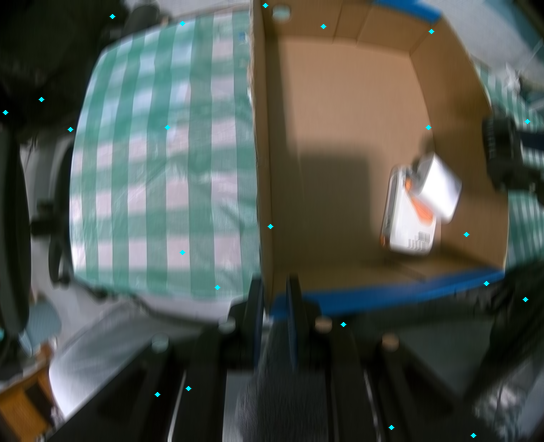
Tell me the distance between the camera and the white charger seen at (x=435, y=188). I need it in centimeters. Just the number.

17.0

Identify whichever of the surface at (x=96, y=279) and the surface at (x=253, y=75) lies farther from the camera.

surface at (x=96, y=279)

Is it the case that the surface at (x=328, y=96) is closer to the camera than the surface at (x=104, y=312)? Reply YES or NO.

YES

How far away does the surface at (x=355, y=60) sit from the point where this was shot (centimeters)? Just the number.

22.2

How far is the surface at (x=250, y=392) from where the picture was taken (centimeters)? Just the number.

14.0

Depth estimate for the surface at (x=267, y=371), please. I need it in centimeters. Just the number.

15.5

